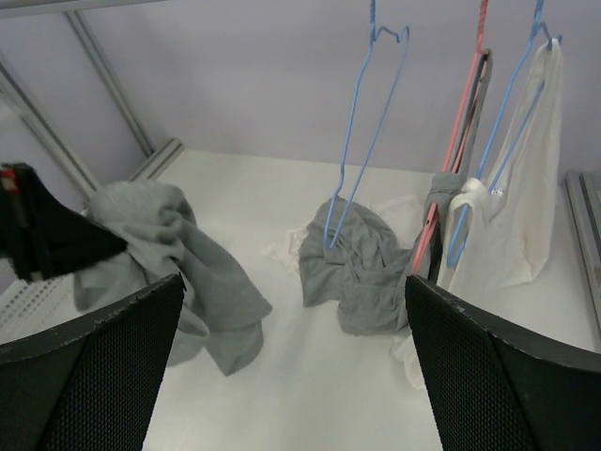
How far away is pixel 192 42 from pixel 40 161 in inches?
17.18

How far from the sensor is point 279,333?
637 millimetres

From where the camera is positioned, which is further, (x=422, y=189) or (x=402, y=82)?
(x=422, y=189)

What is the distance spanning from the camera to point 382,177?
870 millimetres

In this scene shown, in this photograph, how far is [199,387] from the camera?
1.951 feet

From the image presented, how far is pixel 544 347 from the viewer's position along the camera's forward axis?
0.264 ft

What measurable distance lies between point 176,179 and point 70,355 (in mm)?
990

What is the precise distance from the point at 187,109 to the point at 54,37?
0.324 metres

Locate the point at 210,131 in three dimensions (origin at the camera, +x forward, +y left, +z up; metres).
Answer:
(1.009, 0.246, 0.268)

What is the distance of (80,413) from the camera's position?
0.082m

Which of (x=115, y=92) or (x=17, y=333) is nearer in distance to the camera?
(x=17, y=333)

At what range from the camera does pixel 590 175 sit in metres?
0.719

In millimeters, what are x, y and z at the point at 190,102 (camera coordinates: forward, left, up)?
(960, 289, 330)

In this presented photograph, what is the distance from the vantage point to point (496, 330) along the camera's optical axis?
9.1cm

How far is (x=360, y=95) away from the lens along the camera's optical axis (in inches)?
30.47

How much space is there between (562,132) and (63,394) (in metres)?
0.843

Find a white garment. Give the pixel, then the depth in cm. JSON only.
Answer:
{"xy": [526, 178], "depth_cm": 53.4}

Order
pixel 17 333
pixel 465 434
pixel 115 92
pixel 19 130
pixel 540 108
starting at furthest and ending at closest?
1. pixel 115 92
2. pixel 19 130
3. pixel 17 333
4. pixel 540 108
5. pixel 465 434
